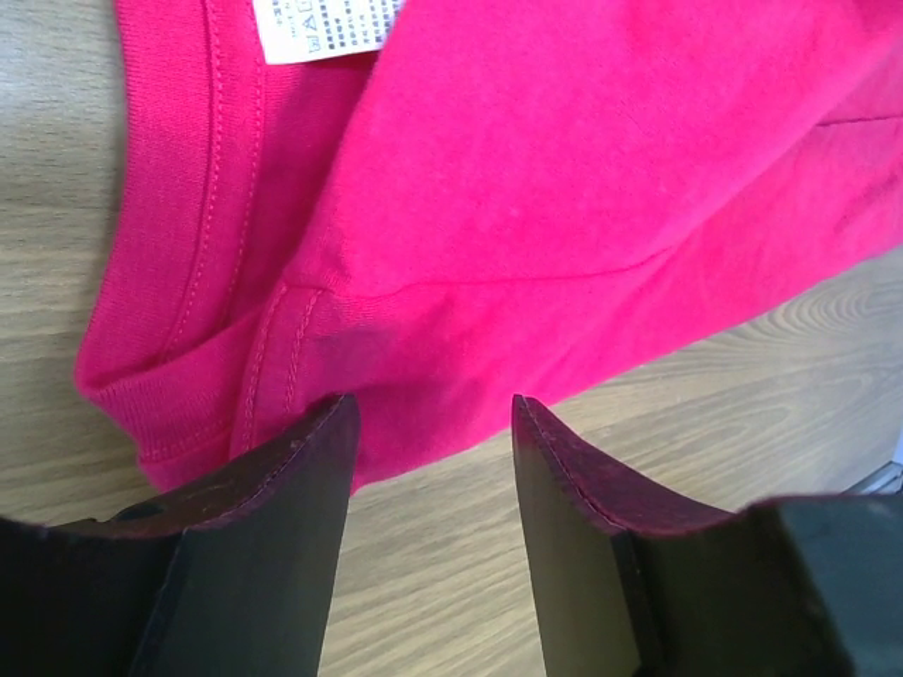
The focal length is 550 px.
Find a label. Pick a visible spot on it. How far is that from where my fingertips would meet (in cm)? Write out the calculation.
Where the fingertips would meet: pixel (433, 406), depth ≈ 14.9 cm
Label: pixel (299, 31), depth ≈ 12.5 cm
Ahead = object depth − fingertip depth = 12.5 − 14.9 = -2.4 cm
Right of the fingertips ≈ -3.0 cm
Down from the fingertips ≈ -8.8 cm
Straight-line distance = √(ahead² + right² + down²) = √((-2.4)² + (-3.0)² + (-8.8)²) = 9.6 cm
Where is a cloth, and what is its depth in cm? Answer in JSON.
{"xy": [528, 200], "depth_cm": 16.8}
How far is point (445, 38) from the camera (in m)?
0.138
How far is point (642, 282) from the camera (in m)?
0.222
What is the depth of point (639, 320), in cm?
22.8
